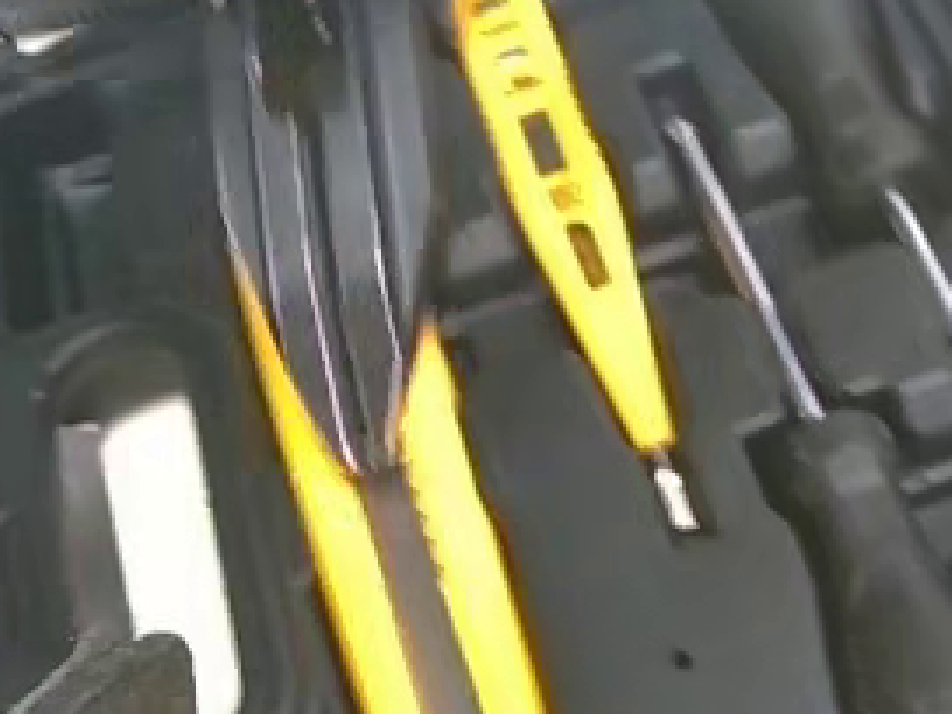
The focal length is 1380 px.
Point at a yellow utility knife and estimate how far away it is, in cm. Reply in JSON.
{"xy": [558, 180], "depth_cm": 23.9}
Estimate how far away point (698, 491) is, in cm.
21.5
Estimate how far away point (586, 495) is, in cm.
21.7
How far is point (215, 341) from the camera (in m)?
0.239
